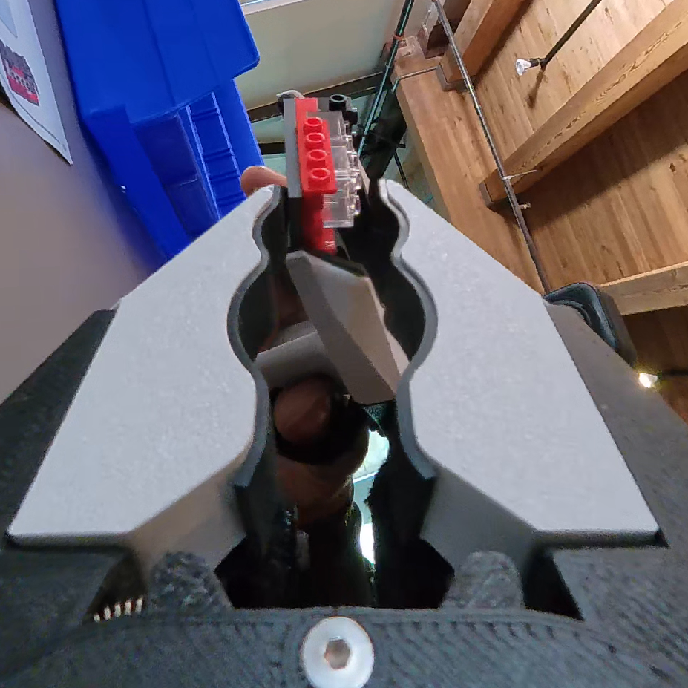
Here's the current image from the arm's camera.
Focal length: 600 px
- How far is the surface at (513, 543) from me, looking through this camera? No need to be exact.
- 3 inches.
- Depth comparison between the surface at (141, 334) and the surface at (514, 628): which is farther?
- The surface at (141, 334).
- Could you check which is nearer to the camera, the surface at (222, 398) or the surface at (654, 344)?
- The surface at (222, 398).
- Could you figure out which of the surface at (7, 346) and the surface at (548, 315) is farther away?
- The surface at (7, 346).
